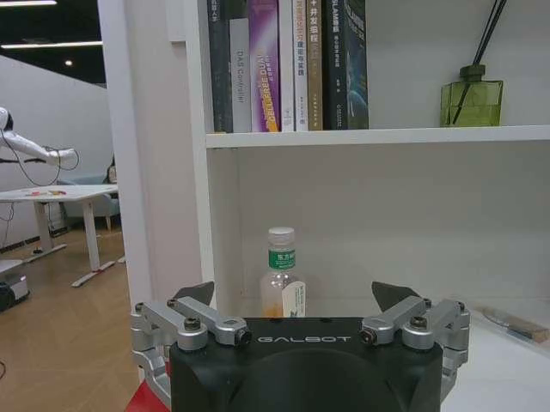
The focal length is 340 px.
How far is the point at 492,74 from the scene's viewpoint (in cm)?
63.5

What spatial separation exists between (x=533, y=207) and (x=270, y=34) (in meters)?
0.612

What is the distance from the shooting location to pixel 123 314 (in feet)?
7.388

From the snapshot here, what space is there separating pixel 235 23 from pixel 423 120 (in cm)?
39.4

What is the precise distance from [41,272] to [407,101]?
140.00 inches

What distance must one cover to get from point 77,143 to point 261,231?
469.8 centimetres

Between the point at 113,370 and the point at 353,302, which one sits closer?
the point at 353,302

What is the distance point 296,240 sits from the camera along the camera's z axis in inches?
27.62

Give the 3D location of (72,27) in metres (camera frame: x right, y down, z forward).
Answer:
(-3.158, -2.842, 5.202)

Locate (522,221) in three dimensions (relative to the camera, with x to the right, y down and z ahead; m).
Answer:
(0.500, 0.023, 0.682)

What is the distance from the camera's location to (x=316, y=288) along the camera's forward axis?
73.6cm

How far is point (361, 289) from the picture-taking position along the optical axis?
2.393ft

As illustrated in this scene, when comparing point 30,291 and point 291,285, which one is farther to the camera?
point 30,291

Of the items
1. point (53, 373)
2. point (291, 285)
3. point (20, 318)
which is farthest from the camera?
point (20, 318)

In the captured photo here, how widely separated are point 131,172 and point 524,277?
0.853 meters

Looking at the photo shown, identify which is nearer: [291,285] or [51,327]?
[291,285]

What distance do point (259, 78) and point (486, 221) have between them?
0.539 meters

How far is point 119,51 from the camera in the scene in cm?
66.5

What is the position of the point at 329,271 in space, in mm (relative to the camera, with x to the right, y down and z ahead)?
(114, 131, 727)

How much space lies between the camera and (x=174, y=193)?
28.17 inches

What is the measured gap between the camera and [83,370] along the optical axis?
5.583 feet

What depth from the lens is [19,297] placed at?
2491 mm

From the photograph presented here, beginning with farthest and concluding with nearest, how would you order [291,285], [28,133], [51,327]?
1. [28,133]
2. [51,327]
3. [291,285]
